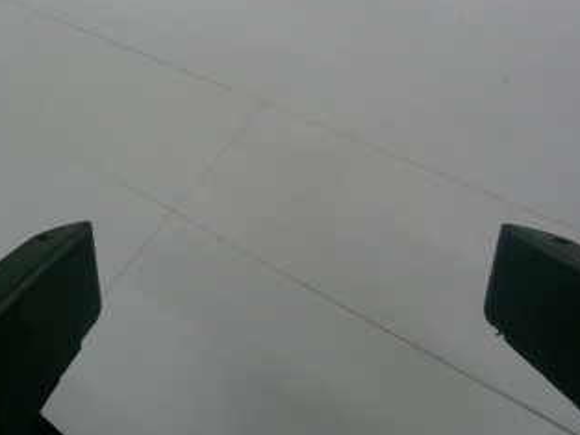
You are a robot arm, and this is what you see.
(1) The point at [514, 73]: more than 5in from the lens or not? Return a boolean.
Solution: True
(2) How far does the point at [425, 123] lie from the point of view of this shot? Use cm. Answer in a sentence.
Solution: The point at [425, 123] is at a depth of 24.5cm.
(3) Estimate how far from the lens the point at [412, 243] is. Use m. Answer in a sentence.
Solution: Relative to the camera, the point at [412, 243] sits at a depth of 0.206m.
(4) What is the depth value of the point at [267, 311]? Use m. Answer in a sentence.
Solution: Looking through the camera, the point at [267, 311] is about 0.188m away.
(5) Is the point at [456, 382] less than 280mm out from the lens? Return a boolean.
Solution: True
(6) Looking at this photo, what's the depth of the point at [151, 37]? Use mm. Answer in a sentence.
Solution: Along the camera's viewing axis, the point at [151, 37] is 287mm out.
